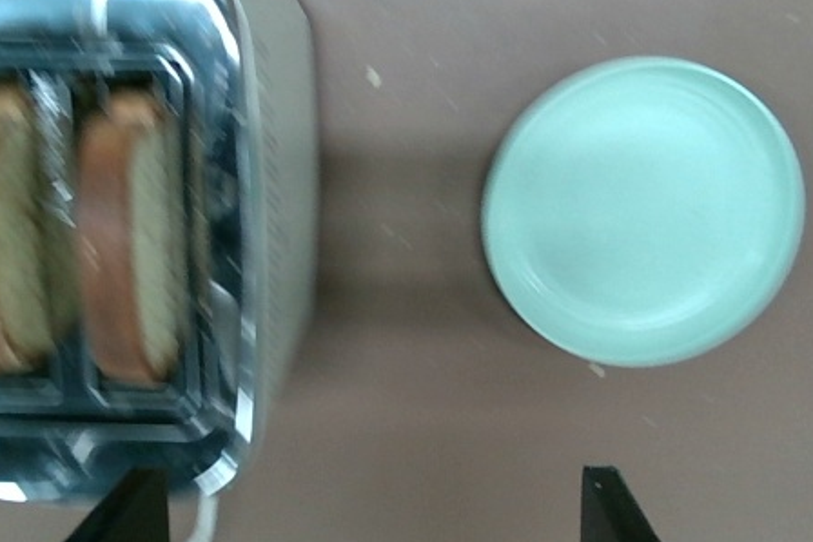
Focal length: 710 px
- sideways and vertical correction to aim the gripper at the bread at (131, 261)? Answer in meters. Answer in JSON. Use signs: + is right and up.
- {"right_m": -0.089, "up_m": 0.040}
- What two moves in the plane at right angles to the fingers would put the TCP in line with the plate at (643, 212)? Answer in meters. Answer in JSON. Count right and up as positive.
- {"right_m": 0.155, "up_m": 0.038}
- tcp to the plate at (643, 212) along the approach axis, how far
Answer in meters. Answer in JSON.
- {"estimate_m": 0.301}
